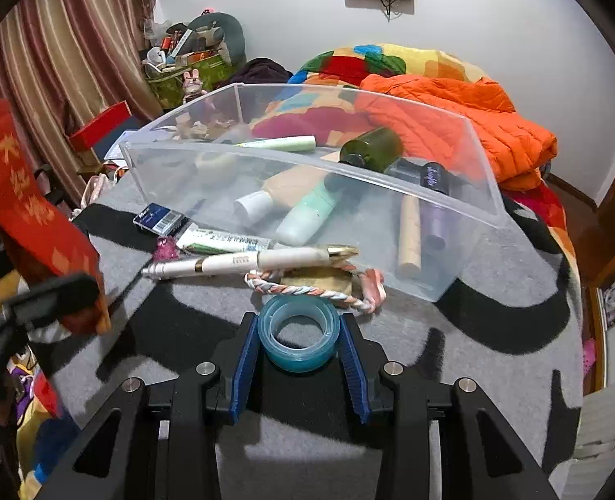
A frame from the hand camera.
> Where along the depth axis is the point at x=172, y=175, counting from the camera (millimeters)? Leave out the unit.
158
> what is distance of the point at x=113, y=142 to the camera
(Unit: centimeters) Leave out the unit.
78.0
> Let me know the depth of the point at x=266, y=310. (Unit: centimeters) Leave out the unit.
12.0
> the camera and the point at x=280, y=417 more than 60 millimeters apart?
Yes.
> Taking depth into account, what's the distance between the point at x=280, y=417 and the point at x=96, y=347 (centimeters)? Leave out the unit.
13.1
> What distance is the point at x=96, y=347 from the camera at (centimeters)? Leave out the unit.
11.5
